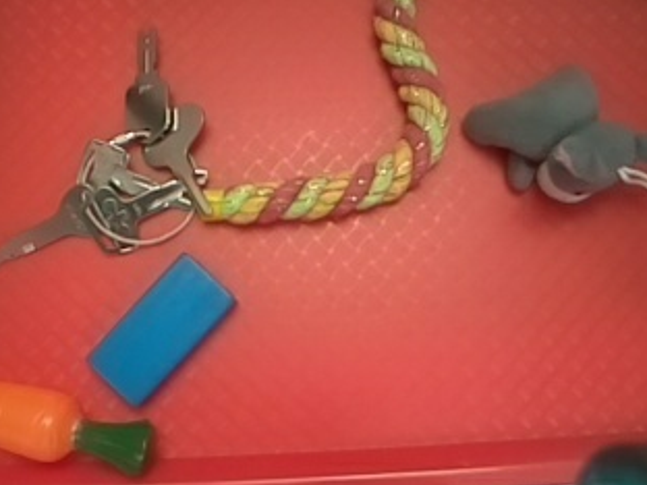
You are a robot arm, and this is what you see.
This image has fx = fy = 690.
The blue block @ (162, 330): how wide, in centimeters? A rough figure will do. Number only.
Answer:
3
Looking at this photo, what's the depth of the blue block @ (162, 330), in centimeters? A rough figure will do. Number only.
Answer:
27
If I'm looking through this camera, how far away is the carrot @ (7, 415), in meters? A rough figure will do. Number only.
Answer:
0.26
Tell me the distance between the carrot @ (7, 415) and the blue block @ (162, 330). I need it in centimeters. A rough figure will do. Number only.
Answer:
7
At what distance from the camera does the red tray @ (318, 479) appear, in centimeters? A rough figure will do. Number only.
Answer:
26
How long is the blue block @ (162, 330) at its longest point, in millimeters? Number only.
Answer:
59
